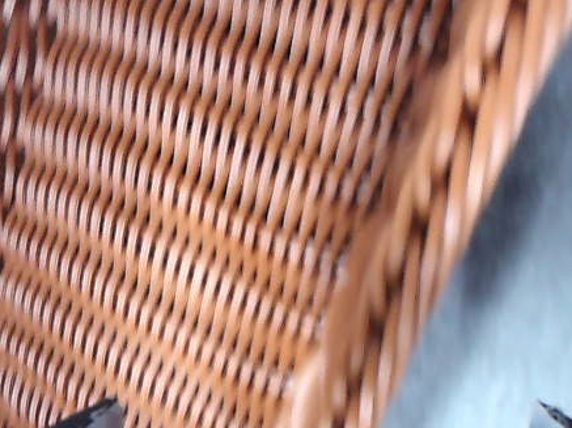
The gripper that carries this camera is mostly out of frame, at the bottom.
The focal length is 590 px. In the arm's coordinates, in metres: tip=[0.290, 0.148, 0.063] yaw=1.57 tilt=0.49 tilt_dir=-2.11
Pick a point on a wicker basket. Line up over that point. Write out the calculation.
Wicker basket: pixel (195, 204)
Going straight down, the gripper lands at: (412, 363)
Error right in the picture ≈ -0.070 m
Error up in the picture ≈ 0.049 m
Picture right, in the arm's axes = (cos(yaw), sin(yaw)) = (cos(1.57), sin(1.57)) = (0.001, 1.000)
Picture up, in the arm's axes = (-sin(yaw), cos(yaw)) = (-1.000, 0.001)
Move = error right × picture right + error up × picture up = -0.070 × (0.001, 1.000) + 0.049 × (-1.000, 0.001) = (-0.049, -0.070) m
New position = tip + move = (0.290, 0.148) + (-0.049, -0.070) = (0.241, 0.078) m
Length of the move = √((-0.049)² + (-0.070)²) = 0.085 m
Lined up before the move (within 0.02 m)? 0.085 ≥ 0.02, so no
